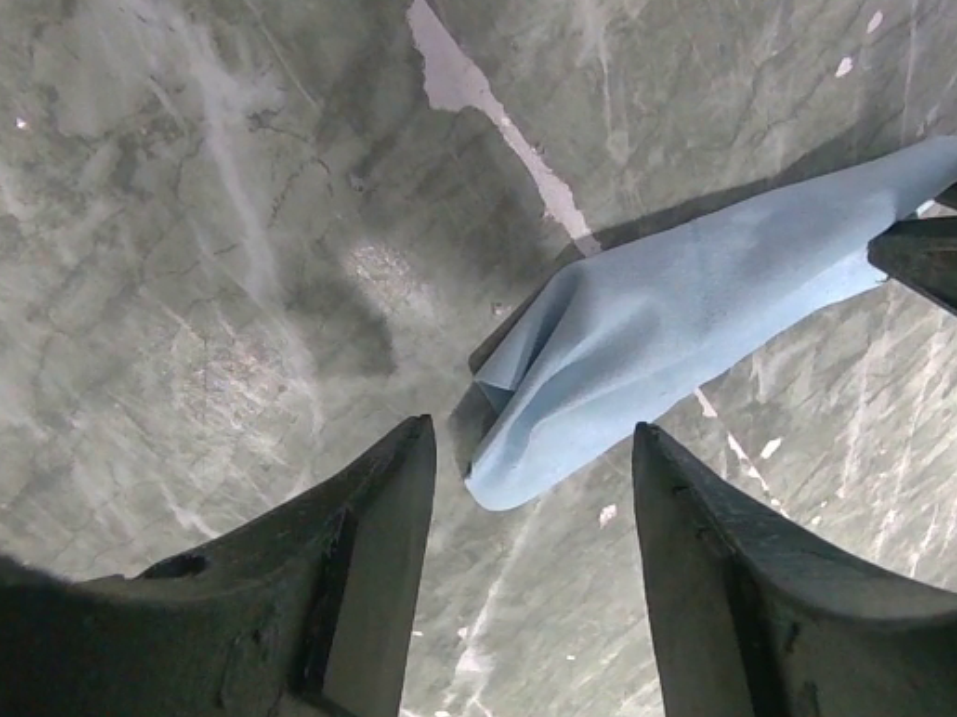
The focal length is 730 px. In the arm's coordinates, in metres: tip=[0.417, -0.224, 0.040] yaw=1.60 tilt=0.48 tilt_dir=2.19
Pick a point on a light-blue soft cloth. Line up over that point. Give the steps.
Light-blue soft cloth: at (645, 320)
Where the gripper would land: (504, 371)
Error right in the image ≈ 0.030 m
Error up in the image ≈ 0.012 m
Image right, in the arm's axes = (cos(yaw), sin(yaw)) = (cos(1.60), sin(1.60)) = (-0.029, 1.000)
Image up, in the arm's axes = (-sin(yaw), cos(yaw)) = (-1.000, -0.029)
Move = error right × image right + error up × image up = 0.030 × (-0.029, 1.000) + 0.012 × (-1.000, -0.029) = (-0.013, 0.030) m
Target = tip + move = (0.417, -0.224) + (-0.013, 0.030) = (0.404, -0.194) m
Length of the move = √((-0.013)² + 0.030²) = 0.033 m
Lined up to begin with (within 0.02 m)? 0.033 ≥ 0.02, so no
